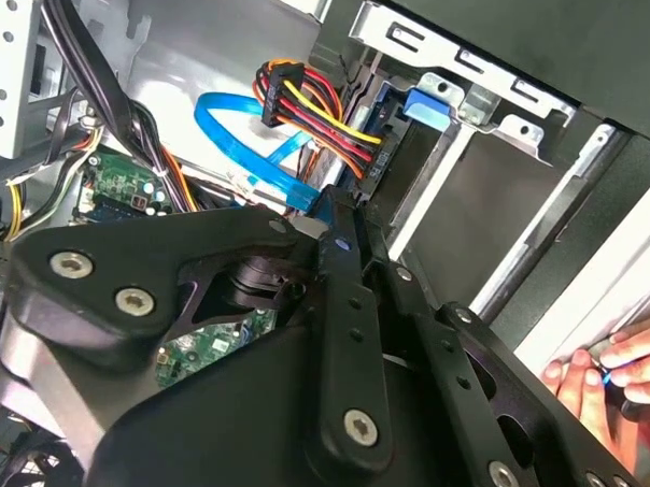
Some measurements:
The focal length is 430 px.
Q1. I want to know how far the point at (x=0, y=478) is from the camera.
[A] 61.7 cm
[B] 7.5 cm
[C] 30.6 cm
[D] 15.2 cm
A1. C

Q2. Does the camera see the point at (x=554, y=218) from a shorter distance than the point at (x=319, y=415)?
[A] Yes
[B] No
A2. B

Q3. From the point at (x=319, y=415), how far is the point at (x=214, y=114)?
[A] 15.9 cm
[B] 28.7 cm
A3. B

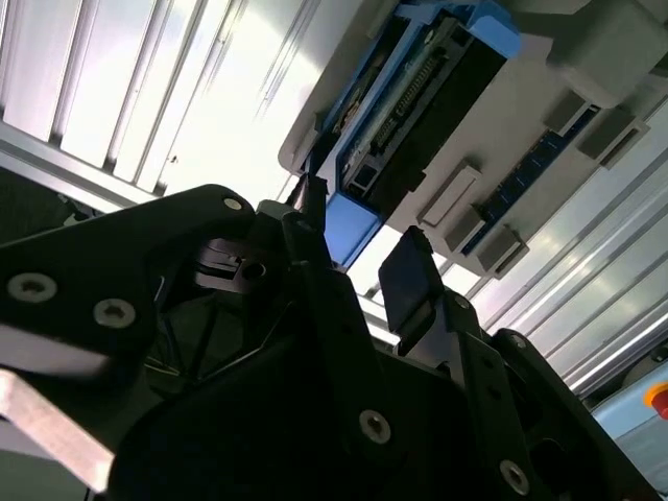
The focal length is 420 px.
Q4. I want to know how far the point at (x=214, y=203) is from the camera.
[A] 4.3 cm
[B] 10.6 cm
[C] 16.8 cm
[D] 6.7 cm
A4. B

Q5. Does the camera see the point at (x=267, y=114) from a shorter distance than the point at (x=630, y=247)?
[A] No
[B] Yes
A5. B

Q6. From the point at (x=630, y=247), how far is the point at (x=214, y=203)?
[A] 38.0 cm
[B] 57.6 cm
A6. A

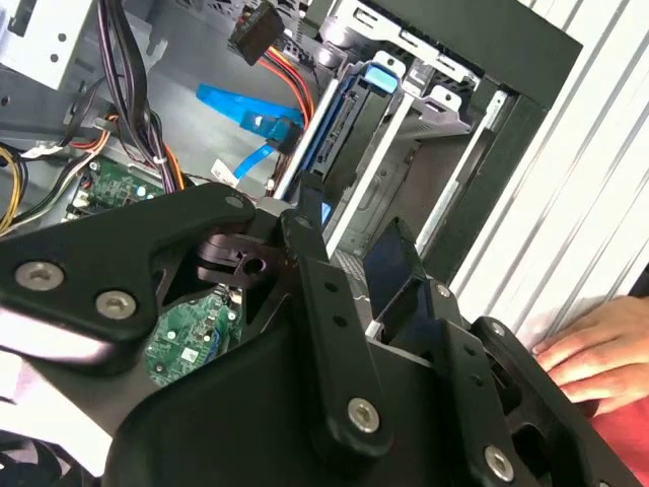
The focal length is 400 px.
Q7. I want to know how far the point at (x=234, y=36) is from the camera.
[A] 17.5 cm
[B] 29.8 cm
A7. A

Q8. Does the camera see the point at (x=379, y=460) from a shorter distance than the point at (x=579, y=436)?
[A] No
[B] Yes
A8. B

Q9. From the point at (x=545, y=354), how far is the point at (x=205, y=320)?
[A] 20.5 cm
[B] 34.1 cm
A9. B

